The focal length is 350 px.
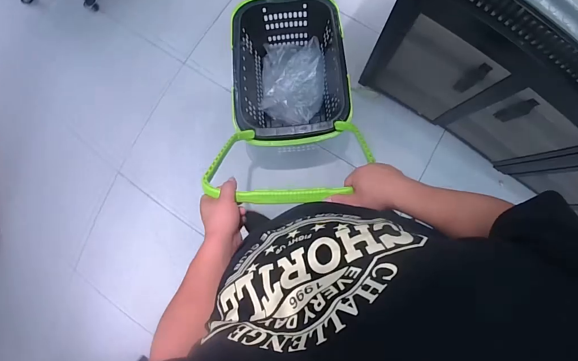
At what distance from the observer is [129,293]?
150.7cm

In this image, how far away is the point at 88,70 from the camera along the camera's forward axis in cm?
142.5

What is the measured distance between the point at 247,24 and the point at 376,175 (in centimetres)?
81.4

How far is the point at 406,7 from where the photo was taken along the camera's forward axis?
753 millimetres

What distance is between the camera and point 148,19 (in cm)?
148.6

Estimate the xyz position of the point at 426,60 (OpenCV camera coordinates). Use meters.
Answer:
(0.414, -0.358, 0.951)

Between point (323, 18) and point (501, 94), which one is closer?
point (501, 94)

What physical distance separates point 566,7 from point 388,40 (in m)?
0.561

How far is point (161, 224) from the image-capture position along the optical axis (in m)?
1.506

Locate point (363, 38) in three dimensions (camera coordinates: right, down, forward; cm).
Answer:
(32.3, -62.5, 142.8)

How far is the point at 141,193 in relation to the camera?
1502 mm

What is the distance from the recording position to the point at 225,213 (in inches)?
22.68

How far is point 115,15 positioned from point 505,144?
1842 millimetres

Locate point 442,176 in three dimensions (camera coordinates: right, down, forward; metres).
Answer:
(0.665, -0.004, 1.421)

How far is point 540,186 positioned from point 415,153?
585mm

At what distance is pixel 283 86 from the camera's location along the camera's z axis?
1.238 meters

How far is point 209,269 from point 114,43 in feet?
4.629

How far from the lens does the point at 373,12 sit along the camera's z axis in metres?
1.392

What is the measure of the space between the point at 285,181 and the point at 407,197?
0.978 meters
